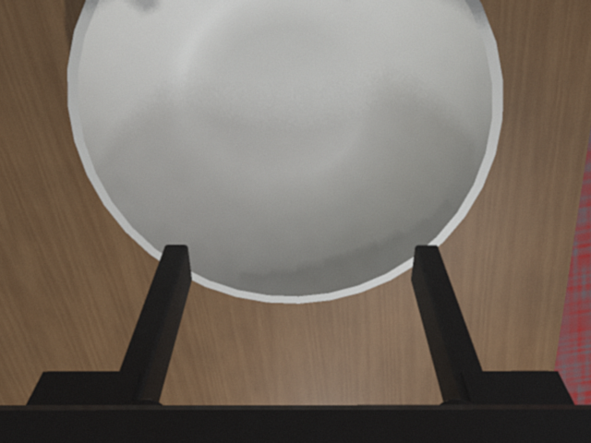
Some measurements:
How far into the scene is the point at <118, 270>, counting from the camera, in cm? It's about 23.0 centimeters away.
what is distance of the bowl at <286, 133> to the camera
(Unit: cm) About 19.4 centimeters.
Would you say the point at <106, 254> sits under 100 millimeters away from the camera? no
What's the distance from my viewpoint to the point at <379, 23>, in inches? Around 6.8 inches.
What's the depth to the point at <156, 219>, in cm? That's 19.3 centimeters.
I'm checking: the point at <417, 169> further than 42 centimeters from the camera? no
